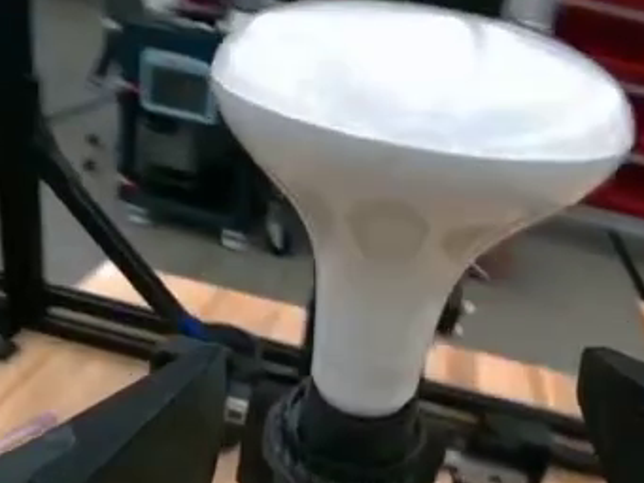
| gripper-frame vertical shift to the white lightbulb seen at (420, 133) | up by 4 cm |
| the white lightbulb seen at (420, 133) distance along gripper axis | 2 cm |
